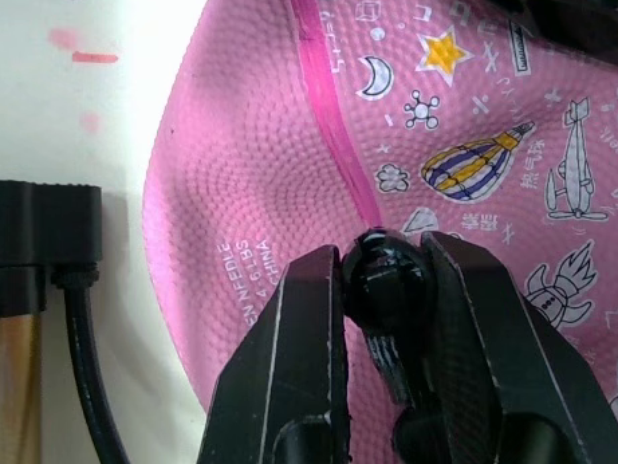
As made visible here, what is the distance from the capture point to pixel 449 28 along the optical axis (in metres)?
0.101

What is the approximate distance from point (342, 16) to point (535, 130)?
0.150 ft

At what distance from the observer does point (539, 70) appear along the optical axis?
10.0 centimetres

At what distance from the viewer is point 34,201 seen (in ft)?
0.468

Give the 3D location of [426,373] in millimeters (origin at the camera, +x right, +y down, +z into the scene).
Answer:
(21, 25, 92)

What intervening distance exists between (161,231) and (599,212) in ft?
0.341

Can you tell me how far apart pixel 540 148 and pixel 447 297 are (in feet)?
0.144

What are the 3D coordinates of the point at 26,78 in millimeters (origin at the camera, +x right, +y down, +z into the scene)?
(-87, -47, 164)

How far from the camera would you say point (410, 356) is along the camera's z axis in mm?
92

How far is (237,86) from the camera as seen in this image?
0.380ft

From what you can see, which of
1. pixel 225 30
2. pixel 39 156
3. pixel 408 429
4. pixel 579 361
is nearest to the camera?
pixel 579 361

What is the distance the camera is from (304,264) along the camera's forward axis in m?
0.091

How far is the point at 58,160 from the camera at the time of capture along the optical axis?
0.166 m

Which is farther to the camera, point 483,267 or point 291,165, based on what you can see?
point 291,165

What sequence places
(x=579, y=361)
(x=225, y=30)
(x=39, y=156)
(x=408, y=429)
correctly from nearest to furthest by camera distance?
(x=579, y=361)
(x=408, y=429)
(x=225, y=30)
(x=39, y=156)

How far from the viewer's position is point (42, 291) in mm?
144

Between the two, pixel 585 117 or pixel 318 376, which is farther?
pixel 585 117

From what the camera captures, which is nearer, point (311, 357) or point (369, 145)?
point (311, 357)

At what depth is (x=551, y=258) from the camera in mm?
105

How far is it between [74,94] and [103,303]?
0.066 metres

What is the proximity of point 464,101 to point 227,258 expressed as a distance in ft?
0.216

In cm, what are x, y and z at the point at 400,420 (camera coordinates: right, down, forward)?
(1.6, 3.3, 9.1)
